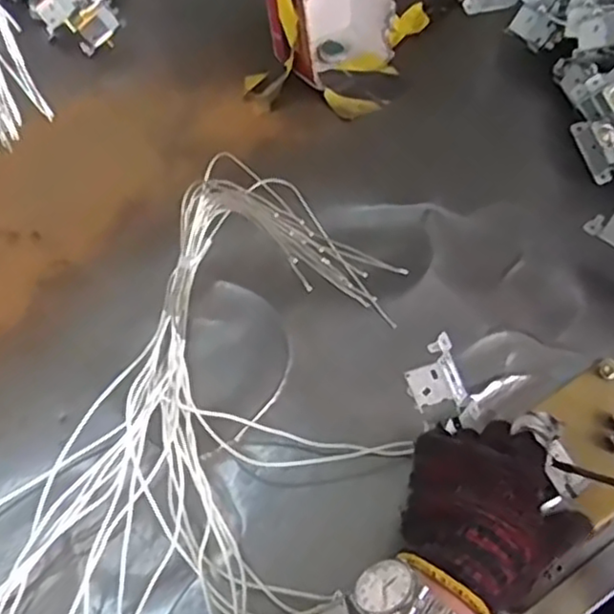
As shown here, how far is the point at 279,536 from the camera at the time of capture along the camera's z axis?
20.53 inches

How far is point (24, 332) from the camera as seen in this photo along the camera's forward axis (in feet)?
2.047

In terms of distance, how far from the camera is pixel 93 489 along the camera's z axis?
51.8cm

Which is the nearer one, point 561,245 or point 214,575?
point 214,575

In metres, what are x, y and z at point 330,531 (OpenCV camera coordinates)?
(0.018, 0.173, 0.528)

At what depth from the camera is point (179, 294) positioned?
0.610m

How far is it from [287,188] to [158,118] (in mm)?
209

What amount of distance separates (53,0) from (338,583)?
746 mm

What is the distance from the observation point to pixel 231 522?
0.521m

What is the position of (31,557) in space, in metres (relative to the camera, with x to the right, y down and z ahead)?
(-0.202, 0.184, 0.505)

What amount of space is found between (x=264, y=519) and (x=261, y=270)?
0.229m

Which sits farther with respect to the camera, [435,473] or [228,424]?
[228,424]

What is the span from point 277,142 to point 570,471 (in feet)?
1.498

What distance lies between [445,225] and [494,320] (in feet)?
0.355

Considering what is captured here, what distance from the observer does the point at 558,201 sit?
68.3cm

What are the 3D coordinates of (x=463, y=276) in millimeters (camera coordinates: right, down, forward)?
(146, -28, 637)

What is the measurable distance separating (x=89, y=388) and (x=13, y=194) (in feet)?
0.891

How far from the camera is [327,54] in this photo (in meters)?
0.814

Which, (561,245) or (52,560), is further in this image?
(561,245)

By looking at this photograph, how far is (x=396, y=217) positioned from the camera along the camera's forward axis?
2.242 feet

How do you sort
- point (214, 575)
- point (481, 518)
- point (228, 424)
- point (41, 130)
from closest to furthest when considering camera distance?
point (481, 518) < point (214, 575) < point (228, 424) < point (41, 130)

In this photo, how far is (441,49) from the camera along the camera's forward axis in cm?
82.4

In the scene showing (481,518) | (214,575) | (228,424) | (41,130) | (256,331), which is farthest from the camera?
(41,130)
